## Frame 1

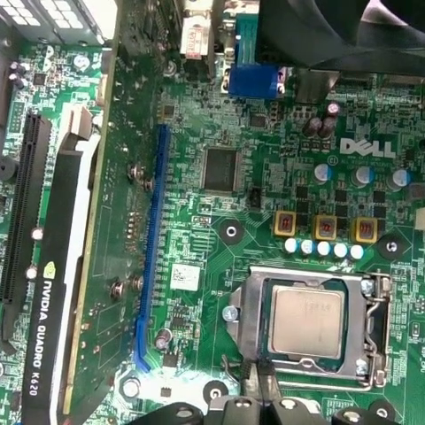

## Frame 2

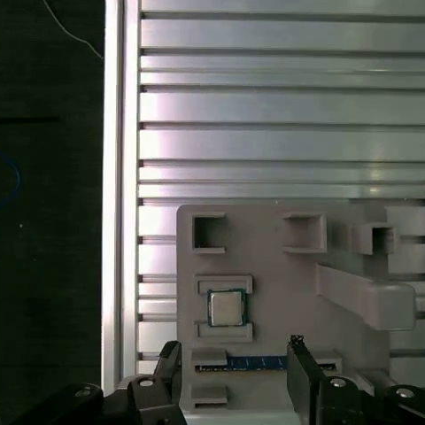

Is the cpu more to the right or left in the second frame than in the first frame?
left

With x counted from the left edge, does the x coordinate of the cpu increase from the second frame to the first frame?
yes

